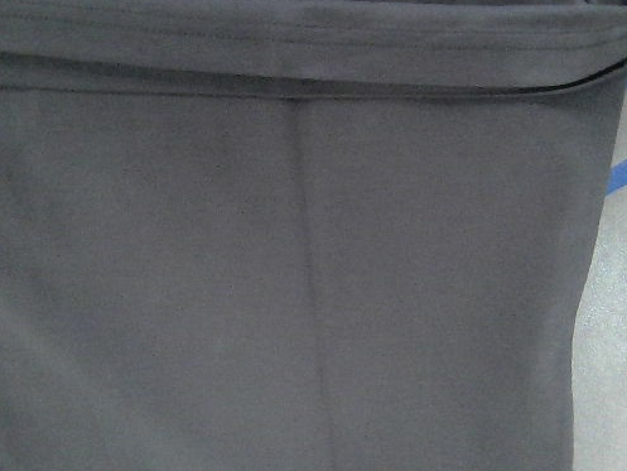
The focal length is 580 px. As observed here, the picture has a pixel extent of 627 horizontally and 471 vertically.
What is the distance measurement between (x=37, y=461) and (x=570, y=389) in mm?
270

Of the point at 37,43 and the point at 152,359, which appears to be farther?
the point at 152,359

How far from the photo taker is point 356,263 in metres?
0.267

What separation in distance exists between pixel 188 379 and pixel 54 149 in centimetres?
12.4

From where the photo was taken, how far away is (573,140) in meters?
0.250

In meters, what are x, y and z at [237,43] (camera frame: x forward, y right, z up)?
(0.246, -0.032, 0.080)

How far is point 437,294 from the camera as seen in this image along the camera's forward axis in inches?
10.61

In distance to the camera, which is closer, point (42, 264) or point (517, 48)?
point (517, 48)

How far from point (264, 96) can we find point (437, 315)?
12.7 cm

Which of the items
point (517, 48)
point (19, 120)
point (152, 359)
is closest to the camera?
point (517, 48)

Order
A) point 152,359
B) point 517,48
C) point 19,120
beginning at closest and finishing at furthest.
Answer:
point 517,48, point 19,120, point 152,359

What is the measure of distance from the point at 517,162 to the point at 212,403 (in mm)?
183

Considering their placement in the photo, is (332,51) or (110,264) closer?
(332,51)

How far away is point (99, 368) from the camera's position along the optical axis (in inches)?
11.33

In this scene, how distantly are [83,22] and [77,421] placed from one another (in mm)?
190

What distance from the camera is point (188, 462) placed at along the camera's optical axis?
0.965 ft

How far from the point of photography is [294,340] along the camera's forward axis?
279mm

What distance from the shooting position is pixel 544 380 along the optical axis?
27.7cm

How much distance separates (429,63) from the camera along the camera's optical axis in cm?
24.3

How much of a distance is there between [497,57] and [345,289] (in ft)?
0.393

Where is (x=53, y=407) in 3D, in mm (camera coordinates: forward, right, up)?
(292, -131, -86)

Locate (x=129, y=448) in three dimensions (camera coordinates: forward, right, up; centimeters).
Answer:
(29.4, -9.3, -10.8)

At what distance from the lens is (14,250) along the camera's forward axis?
27.5 centimetres
